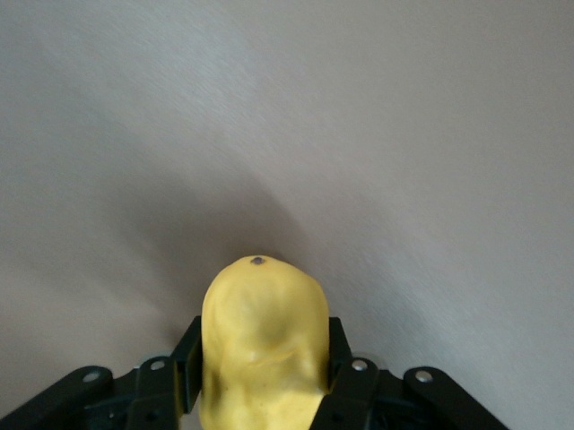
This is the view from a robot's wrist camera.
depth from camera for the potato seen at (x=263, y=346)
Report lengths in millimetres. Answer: 116 mm
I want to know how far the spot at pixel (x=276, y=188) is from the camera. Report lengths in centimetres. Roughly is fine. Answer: 16 cm
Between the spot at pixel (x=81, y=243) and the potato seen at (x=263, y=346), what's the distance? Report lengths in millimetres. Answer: 102 mm
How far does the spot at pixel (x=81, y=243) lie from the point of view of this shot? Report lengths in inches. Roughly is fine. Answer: 6 in
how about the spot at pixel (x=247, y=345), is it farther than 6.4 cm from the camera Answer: Yes
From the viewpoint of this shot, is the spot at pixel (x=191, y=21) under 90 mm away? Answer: No
